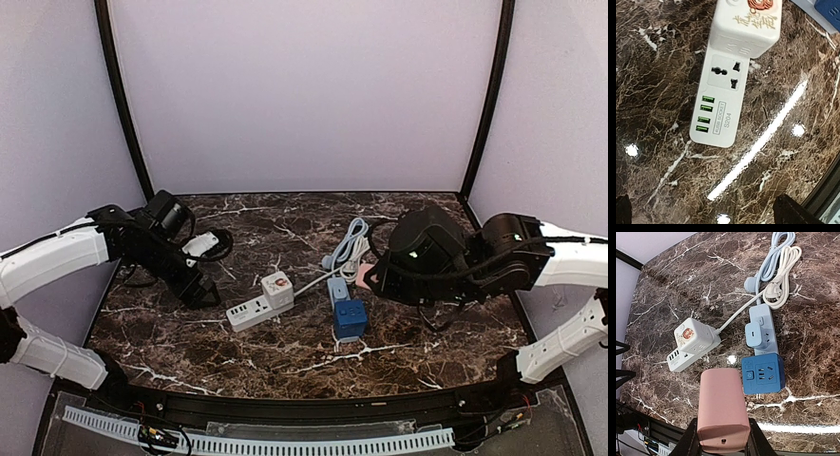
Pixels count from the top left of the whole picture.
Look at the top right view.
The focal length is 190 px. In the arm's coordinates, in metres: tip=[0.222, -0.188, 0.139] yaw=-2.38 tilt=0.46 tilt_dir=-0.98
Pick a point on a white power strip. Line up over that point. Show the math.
White power strip: pixel (721, 96)
Going straight down, the gripper lands at: (695, 157)
Error right in the picture: about 0.027 m
Error up in the picture: about 0.071 m
Picture right, in the arm's axes = (cos(yaw), sin(yaw)) = (cos(-2.38), sin(-2.38)) = (-0.724, -0.690)
Picture up, in the arm's axes = (-sin(yaw), cos(yaw)) = (0.690, -0.724)
Move = error right * picture right + error up * picture up = 0.027 * (-0.724, -0.690) + 0.071 * (0.690, -0.724) = (0.029, -0.070) m
Target = tip + move = (0.222, -0.188) + (0.029, -0.070) = (0.251, -0.258) m
Distance to move = sqrt(0.029^2 + (-0.070)^2) = 0.076 m
Already lined up (within 0.02 m)? 0.076 >= 0.02, so no
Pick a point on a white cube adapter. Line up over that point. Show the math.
White cube adapter: pixel (748, 16)
Going straight down, the gripper lands at: (695, 157)
Error right in the picture: about 0.041 m
Error up in the picture: about 0.128 m
Picture right, in the arm's axes = (cos(yaw), sin(yaw)) = (cos(-2.38), sin(-2.38)) = (-0.724, -0.690)
Picture up, in the arm's axes = (-sin(yaw), cos(yaw)) = (0.690, -0.724)
Move = error right * picture right + error up * picture up = 0.041 * (-0.724, -0.690) + 0.128 * (0.690, -0.724) = (0.059, -0.121) m
Target = tip + move = (0.222, -0.188) + (0.059, -0.121) = (0.281, -0.309) m
Distance to move = sqrt(0.059^2 + (-0.121)^2) = 0.135 m
Already lined up (within 0.02 m)? 0.135 >= 0.02, so no
